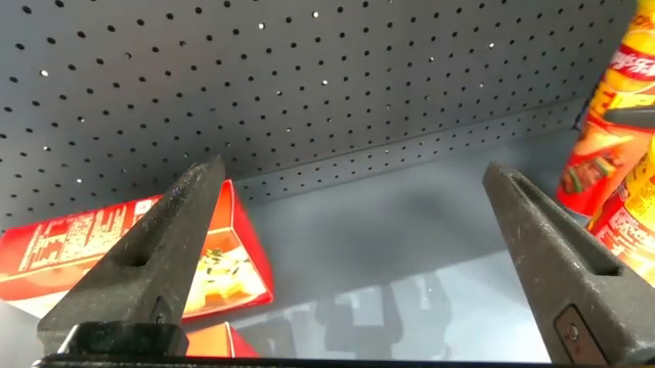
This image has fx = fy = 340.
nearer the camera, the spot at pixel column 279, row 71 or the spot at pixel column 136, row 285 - the spot at pixel column 136, row 285
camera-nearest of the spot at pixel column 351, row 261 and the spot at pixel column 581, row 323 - the spot at pixel column 581, row 323
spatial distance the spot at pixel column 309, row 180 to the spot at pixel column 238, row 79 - 0.173 m
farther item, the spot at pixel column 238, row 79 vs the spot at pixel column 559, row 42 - the spot at pixel column 559, row 42
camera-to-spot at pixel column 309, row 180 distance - 0.470 m
